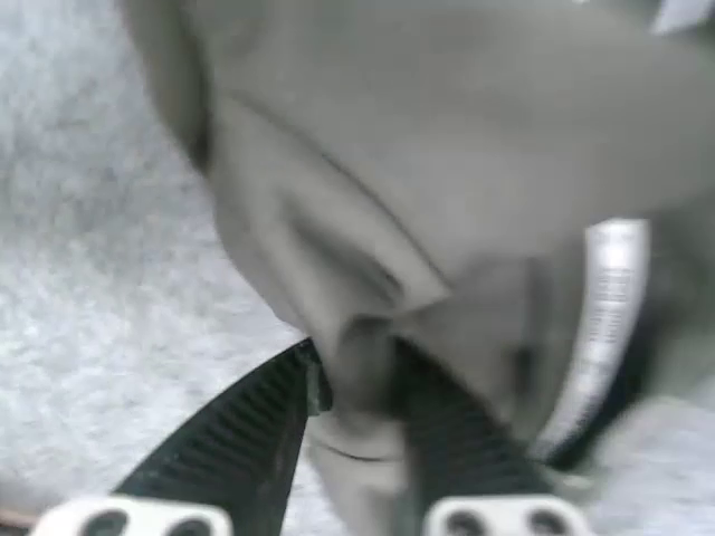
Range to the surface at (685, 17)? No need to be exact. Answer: The depth is 11 centimeters.
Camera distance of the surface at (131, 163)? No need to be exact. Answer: Looks like 15 centimeters.
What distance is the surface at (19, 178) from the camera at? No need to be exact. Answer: Somewhere near 15 centimeters.
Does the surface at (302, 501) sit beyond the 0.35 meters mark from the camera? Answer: No
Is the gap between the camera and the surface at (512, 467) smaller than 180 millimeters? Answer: Yes
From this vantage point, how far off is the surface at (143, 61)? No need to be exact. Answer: It's roughly 13 centimeters from the lens.
